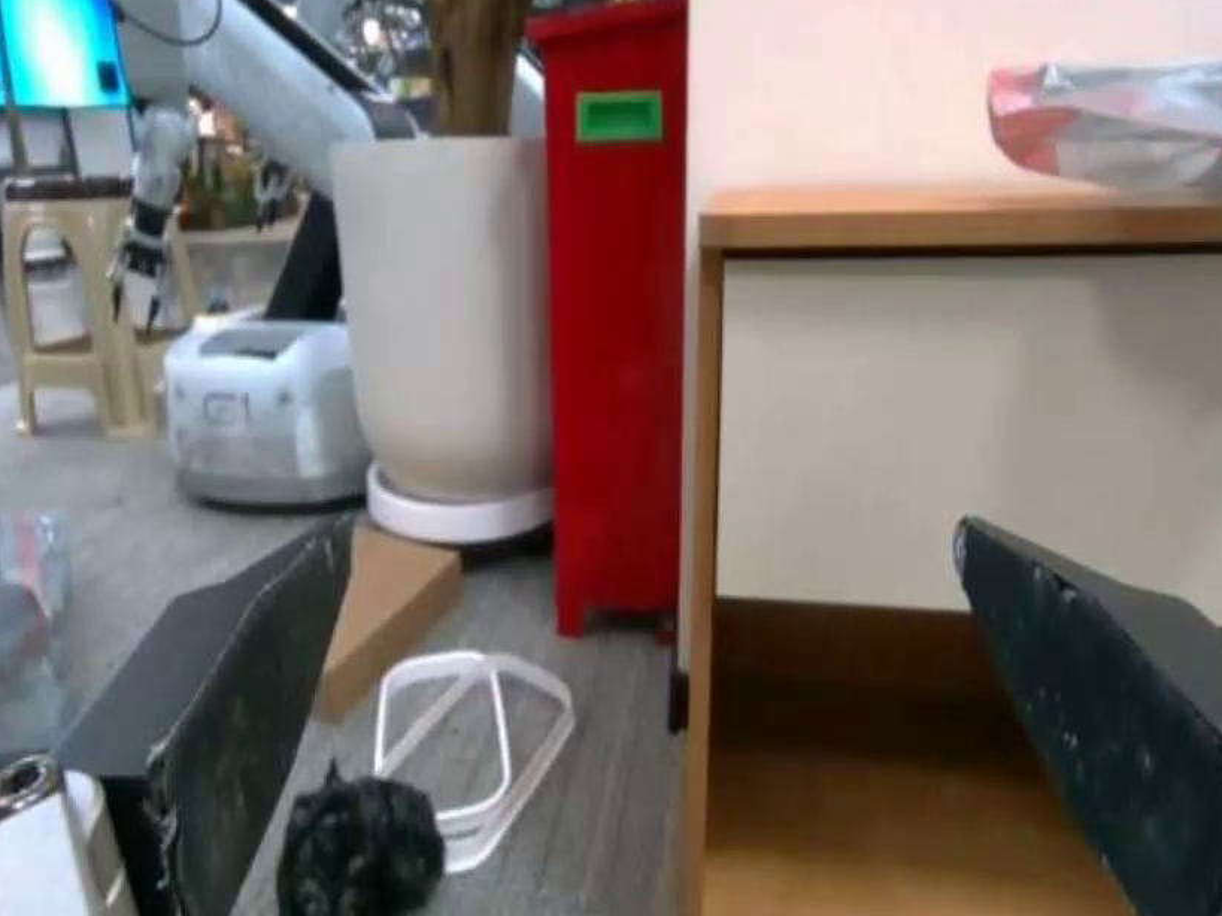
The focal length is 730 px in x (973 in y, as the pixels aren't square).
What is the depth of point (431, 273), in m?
0.975
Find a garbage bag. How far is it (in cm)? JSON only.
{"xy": [1212, 129], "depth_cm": 31.6}
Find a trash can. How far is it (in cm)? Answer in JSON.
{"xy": [615, 57], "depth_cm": 79.6}
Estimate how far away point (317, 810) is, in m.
0.598
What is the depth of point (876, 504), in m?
0.396
